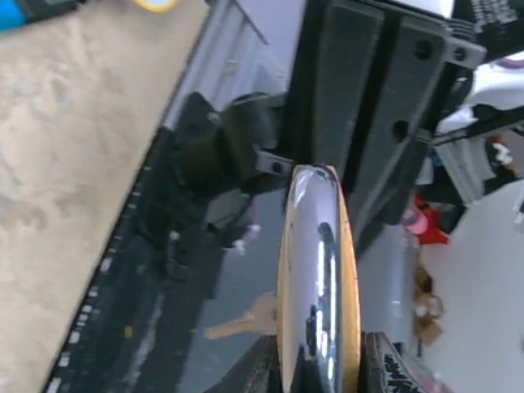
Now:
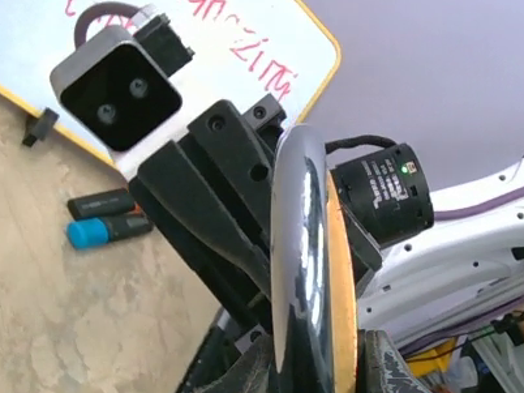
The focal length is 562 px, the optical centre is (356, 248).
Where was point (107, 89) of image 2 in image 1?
moved
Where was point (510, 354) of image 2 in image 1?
[465, 149]
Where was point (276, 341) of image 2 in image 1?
moved
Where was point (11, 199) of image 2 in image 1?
out of view
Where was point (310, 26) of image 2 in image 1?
out of view
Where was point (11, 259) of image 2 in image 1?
out of view
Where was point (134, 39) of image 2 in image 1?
out of view
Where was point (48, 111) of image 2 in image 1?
out of view
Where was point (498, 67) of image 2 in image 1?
out of view
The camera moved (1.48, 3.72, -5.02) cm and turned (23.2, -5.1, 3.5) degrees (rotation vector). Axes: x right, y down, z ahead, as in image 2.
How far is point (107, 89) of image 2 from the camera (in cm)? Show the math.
In image 1: it moved, so can't triangulate
Depth by eye ≈ 24.0 cm
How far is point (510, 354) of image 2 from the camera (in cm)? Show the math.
In image 1: (465, 149)
Lens distortion: small
With the camera's turn undone = (465, 149) rotated by (-23.2, 5.1, -3.5) degrees = (521, 372)
Shift in y = 372 - 354 = 18 px
Pixels from centre = 372 - 248 = 124 px
Depth = (focal length · move down - pixels from centre · move ahead) / shift = (562 · 3.72 - 124 · (-5.02)) / 18 = (2090.64 - (-622.48)) / 18 = 2713.12 / 18 = 150.7 cm
